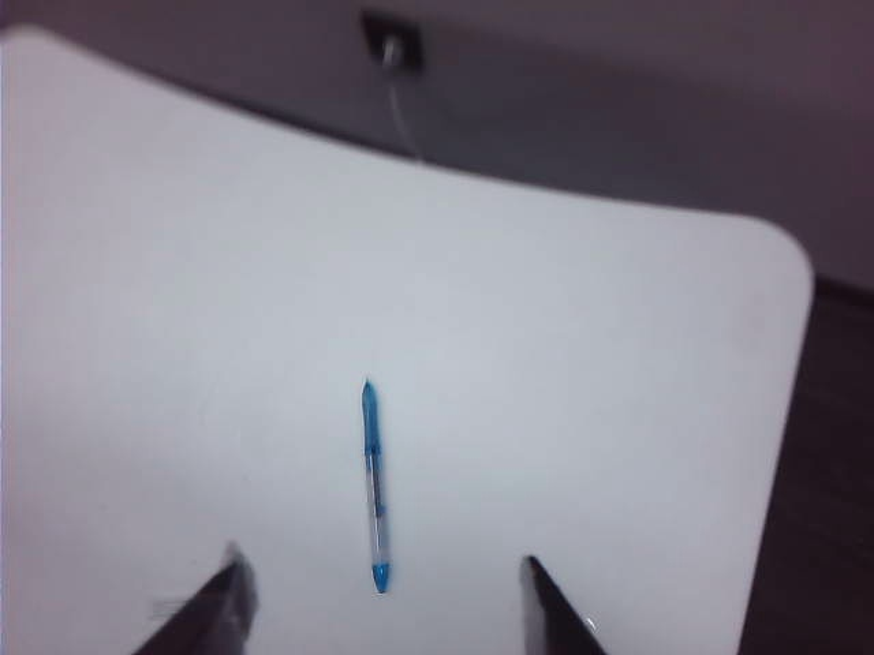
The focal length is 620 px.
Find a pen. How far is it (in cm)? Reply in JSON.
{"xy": [380, 565], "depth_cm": 40.4}
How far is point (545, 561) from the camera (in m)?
0.400
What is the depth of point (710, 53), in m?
0.714
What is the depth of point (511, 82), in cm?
89.2
